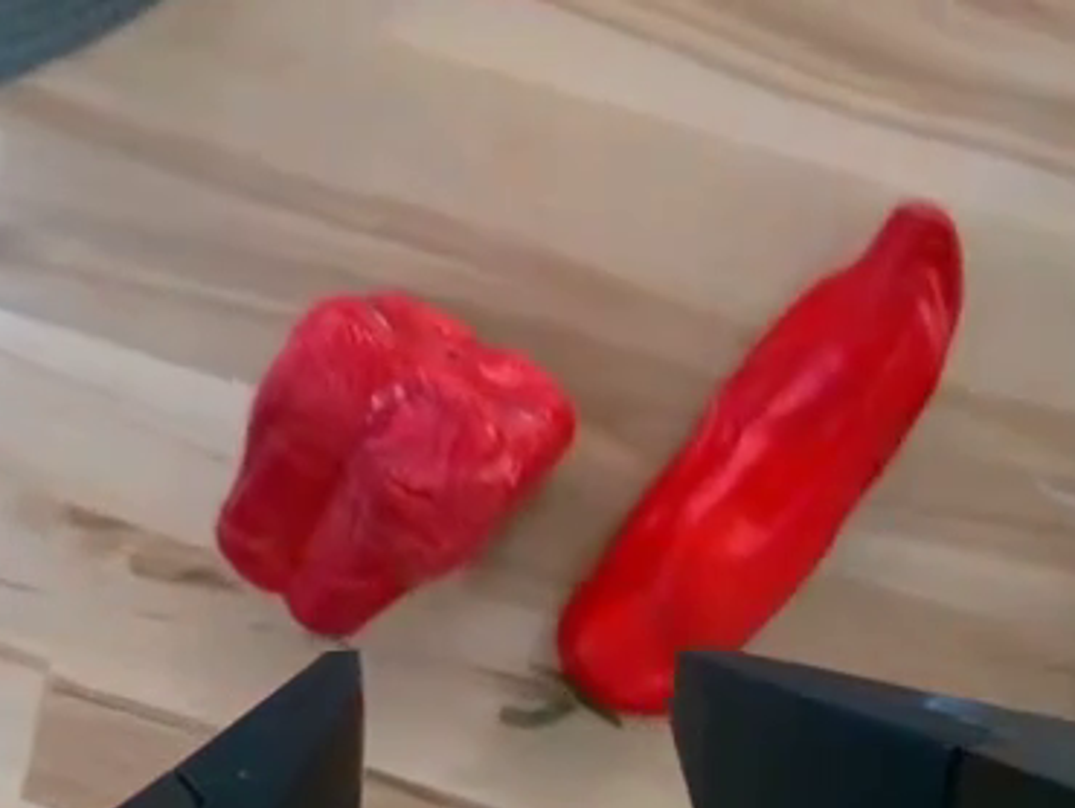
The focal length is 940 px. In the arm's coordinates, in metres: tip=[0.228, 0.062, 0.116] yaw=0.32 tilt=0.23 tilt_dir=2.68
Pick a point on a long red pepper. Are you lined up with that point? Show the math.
Long red pepper: pixel (765, 463)
Where the gripper would land: (563, 498)
Gap right in the image ≈ 0.043 m
Gap up in the image ≈ 0.013 m
Image right, in the arm's axes = (cos(yaw), sin(yaw)) = (cos(0.32), sin(0.32)) = (0.949, 0.315)
Image up, in the arm's axes = (-sin(yaw), cos(yaw)) = (-0.315, 0.949)
Move = gap right × image right + gap up × image up = 0.043 × (0.949, 0.315) + 0.013 × (-0.315, 0.949) = (0.037, 0.026) m
Target = tip + move = (0.228, 0.062) + (0.037, 0.026) = (0.265, 0.088) m
Length of the move = √(0.037² + 0.026²) = 0.045 m
Lined up (within 0.02 m)? 0.045 ≥ 0.02, so no
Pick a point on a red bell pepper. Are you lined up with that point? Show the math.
Red bell pepper: pixel (382, 451)
Where the gripper would land: (563, 498)
Gap right in the image ≈ -0.033 m
Gap up in the image ≈ 0.018 m
Image right, in the arm's axes = (cos(yaw), sin(yaw)) = (cos(0.32), sin(0.32)) = (0.949, 0.315)
Image up, in the arm's axes = (-sin(yaw), cos(yaw)) = (-0.315, 0.949)
Move = gap right × image right + gap up × image up = -0.033 × (0.949, 0.315) + 0.018 × (-0.315, 0.949) = (-0.037, 0.007) m
Target = tip + move = (0.228, 0.062) + (-0.037, 0.007) = (0.191, 0.069) m
Length of the move = √((-0.037)² + 0.007²) = 0.038 m
Lined up (within 0.02 m)? 0.038 ≥ 0.02, so no
